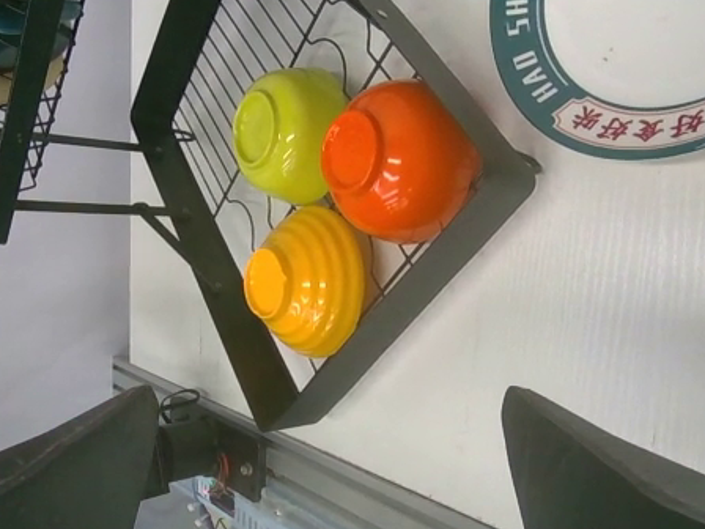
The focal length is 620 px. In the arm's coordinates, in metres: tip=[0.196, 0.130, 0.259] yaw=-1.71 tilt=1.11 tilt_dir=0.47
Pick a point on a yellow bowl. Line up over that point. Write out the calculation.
Yellow bowl: pixel (285, 115)
Going straight down, the gripper lands at: (698, 338)
Offset right in the picture ~ -0.261 m
Offset up in the picture ~ 0.154 m
Picture right, in the arm's axes = (cos(yaw), sin(yaw)) = (cos(-1.71), sin(-1.71)) = (-0.139, -0.990)
Picture up, in the arm's axes = (-sin(yaw), cos(yaw)) = (0.990, -0.139)
Move = offset right * picture right + offset up * picture up = -0.261 * (-0.139, -0.990) + 0.154 * (0.990, -0.139) = (0.189, 0.237) m
Goal = tip + move = (0.196, 0.130) + (0.189, 0.237) = (0.385, 0.367) m
Length of the move = sqrt(0.189**2 + 0.237**2) = 0.303 m
Lined up before moving (within 0.02 m)? 0.303 >= 0.02, so no
